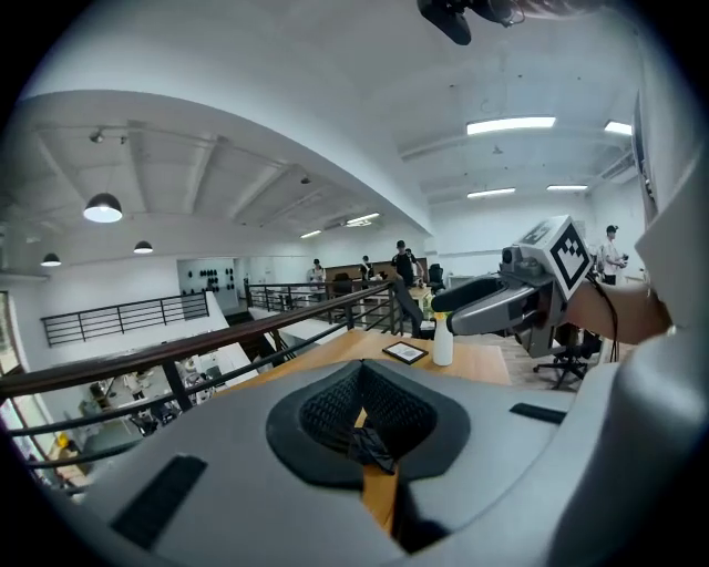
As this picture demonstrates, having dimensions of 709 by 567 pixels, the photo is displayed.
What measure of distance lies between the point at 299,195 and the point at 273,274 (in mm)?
3591

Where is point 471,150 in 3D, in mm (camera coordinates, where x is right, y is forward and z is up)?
(2541, 2680, 2882)

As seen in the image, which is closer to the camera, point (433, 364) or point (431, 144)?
point (433, 364)

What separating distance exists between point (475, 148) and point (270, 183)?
4.909 metres

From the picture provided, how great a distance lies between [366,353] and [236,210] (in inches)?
249.02

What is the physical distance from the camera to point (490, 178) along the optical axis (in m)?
3.644

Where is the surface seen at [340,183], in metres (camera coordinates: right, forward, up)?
(-0.174, 1.713, 1.090)

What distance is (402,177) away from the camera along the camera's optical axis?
3091mm

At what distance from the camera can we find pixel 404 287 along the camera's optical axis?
2.242 meters

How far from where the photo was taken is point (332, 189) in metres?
4.361

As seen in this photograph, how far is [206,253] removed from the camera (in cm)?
472.3

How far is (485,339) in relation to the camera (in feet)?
8.087

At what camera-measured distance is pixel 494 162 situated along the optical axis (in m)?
2.900

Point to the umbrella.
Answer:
(372, 447)

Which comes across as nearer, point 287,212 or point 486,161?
point 486,161

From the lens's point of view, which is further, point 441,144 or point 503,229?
point 503,229

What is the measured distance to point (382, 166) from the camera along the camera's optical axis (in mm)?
2267

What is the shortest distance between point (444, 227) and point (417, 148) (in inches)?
129.19
